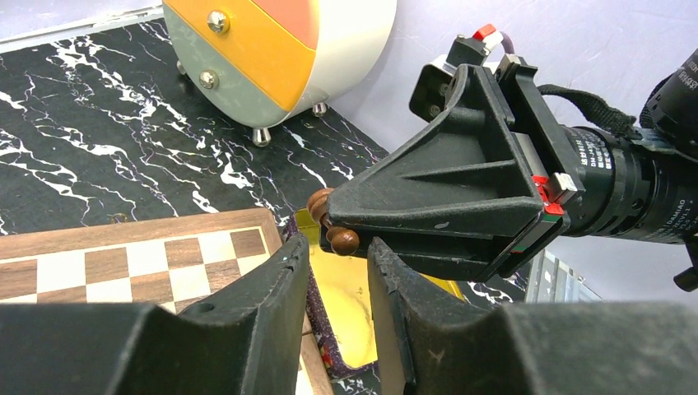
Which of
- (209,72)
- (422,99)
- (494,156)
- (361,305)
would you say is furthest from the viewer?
(209,72)

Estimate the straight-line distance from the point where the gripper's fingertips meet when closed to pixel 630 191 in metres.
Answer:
0.144

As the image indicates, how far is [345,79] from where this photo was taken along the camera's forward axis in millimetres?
442

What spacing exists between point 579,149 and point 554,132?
0.83 inches

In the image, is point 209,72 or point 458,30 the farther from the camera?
point 458,30

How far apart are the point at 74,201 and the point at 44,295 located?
107 mm

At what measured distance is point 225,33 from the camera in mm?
389

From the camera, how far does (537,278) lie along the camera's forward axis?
1.820 ft

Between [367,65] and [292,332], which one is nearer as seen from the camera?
[292,332]

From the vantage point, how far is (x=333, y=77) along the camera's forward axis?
0.412 m

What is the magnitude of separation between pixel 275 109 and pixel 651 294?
633 millimetres

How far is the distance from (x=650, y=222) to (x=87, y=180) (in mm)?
454

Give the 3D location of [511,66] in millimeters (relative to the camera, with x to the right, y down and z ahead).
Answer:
(86, -69, 180)

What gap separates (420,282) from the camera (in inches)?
3.71

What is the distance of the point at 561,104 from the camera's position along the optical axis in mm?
445

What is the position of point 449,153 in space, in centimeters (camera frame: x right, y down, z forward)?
(4.9, -2.2, 16.4)

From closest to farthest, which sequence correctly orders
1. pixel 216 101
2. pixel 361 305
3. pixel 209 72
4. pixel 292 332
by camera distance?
pixel 292 332, pixel 361 305, pixel 209 72, pixel 216 101

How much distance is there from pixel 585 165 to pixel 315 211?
0.418 feet

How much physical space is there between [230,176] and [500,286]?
0.404 m

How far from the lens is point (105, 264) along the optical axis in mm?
298

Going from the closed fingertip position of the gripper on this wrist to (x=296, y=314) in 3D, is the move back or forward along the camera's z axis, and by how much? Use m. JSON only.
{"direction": "back", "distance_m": 0.028}

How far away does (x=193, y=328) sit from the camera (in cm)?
4.2

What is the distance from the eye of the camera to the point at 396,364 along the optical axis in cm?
7.9

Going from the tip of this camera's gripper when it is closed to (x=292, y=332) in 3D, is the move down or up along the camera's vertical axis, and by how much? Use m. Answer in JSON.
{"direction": "down", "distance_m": 0.025}

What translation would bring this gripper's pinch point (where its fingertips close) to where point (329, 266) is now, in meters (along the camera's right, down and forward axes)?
(-0.012, 0.057, 0.261)

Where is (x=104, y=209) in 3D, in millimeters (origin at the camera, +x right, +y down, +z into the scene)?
(-235, 8, 349)

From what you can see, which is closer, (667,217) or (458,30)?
(667,217)
